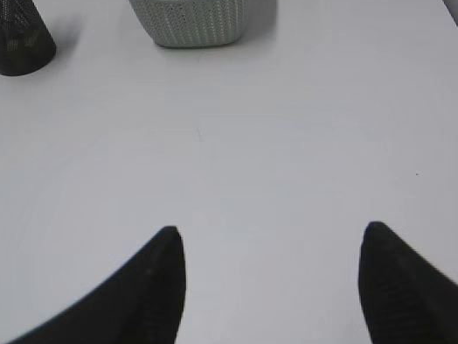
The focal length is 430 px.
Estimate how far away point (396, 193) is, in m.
0.39
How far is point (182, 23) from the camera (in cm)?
49.6
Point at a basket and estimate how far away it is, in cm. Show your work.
Position in the image: (185, 10)
Opposite edges: (134, 10), (247, 10)
Span in pixels = 247 - 134 = 113 px
True span ~ 13.0 cm
Distance from the camera = focal length * true span / span in pixels = 430 * 13.0 / 113 = 49.5 cm
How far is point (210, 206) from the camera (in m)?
0.40
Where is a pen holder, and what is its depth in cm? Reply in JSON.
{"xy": [26, 47], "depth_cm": 50.4}
